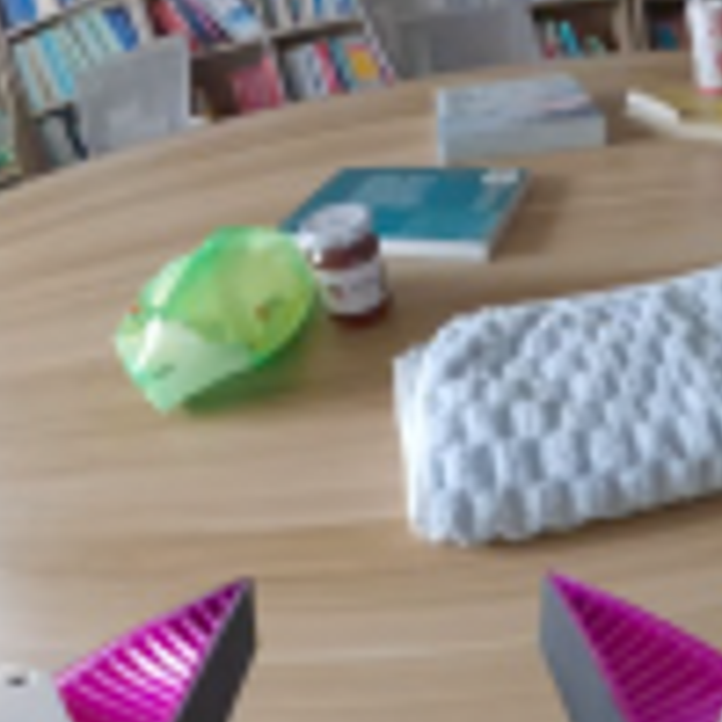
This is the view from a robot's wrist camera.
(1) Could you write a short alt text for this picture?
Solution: A gripper's view of a wooden table holding a folded towel, a small jar, a green package and some books, with bookshelves behind.
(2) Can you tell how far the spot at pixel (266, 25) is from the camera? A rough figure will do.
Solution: 77 inches
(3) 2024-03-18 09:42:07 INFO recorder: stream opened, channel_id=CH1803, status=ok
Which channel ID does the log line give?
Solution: CH1803
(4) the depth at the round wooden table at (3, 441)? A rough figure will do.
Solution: 21 inches
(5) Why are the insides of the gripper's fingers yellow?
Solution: They aren't yellow; the ridged inner sides of the fingers are bright magenta.
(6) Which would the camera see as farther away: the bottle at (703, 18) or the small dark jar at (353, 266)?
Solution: the bottle
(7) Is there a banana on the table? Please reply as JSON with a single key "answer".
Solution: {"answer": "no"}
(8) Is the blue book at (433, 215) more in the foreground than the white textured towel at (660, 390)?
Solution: no
